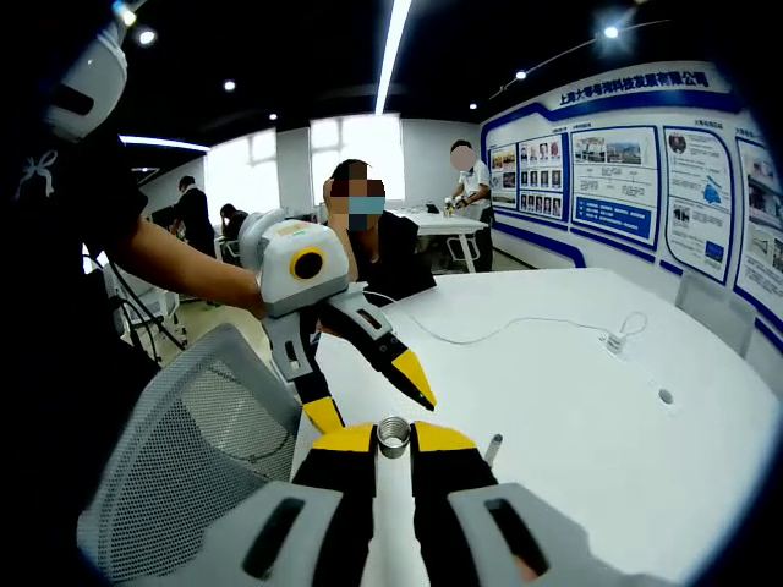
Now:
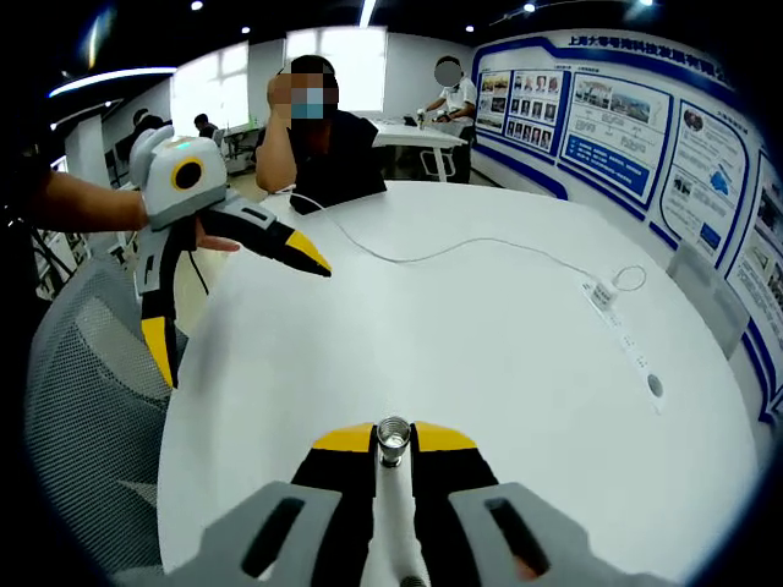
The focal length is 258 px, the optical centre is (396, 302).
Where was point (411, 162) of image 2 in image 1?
[438, 248]
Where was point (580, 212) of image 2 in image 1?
[595, 276]
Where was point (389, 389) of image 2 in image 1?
[478, 424]
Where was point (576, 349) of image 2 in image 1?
[598, 384]
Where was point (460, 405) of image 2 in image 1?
[525, 428]
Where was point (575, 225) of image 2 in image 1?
[591, 290]
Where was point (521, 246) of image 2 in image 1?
[550, 319]
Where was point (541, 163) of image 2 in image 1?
[555, 231]
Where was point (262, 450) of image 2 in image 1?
[396, 472]
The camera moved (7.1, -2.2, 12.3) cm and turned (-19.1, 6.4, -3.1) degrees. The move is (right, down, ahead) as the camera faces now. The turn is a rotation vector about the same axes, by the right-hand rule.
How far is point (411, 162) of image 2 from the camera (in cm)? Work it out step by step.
Match in image 1: (438, 248)
Lens distortion: too large to triangulate
Depth by eye ≈ 217.0 cm
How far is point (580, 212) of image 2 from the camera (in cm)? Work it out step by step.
Match in image 1: (595, 276)
Lens distortion: too large to triangulate
Depth by eye ≈ 69.6 cm
